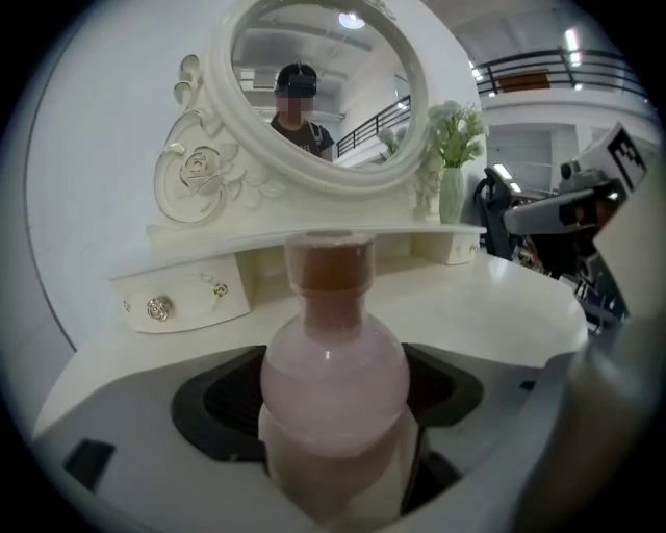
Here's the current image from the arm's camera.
farther target (the surface at (x=442, y=282), the surface at (x=220, y=311)):
the surface at (x=442, y=282)
range to the surface at (x=321, y=218):
11.1in
the surface at (x=421, y=205) to the surface at (x=321, y=218) dist:
10.9in
direct distance the surface at (x=465, y=308)–the surface at (x=250, y=270):
12.3in
